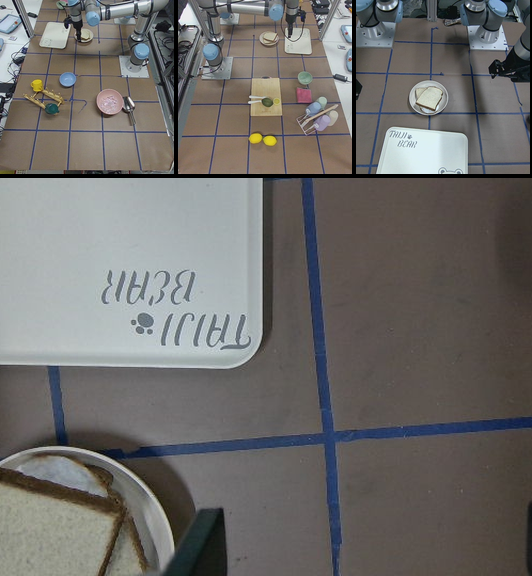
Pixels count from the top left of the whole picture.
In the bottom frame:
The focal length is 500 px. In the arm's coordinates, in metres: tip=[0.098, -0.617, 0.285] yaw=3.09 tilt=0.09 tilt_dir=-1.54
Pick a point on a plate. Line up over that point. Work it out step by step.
Plate: pixel (154, 504)
Going straight down, the gripper lands at: (353, 393)
Gap right in the image ≈ -0.185 m
Gap up in the image ≈ -0.100 m
Image right, in the arm's axes = (cos(yaw), sin(yaw)) = (cos(3.09), sin(3.09)) = (-0.999, 0.052)
Image up, in the arm's axes = (-sin(yaw), cos(yaw)) = (-0.052, -0.999)
Move = gap right · image right + gap up · image up = -0.185 · (-0.999, 0.052) + (-0.100) · (-0.052, -0.999) = (0.190, 0.090) m
Target = tip + move = (0.098, -0.617) + (0.190, 0.090) = (0.288, -0.527) m
Length of the move = √(0.190² + 0.090²) = 0.210 m
Already lined up (within 0.02 m)? 0.210 ≥ 0.02, so no
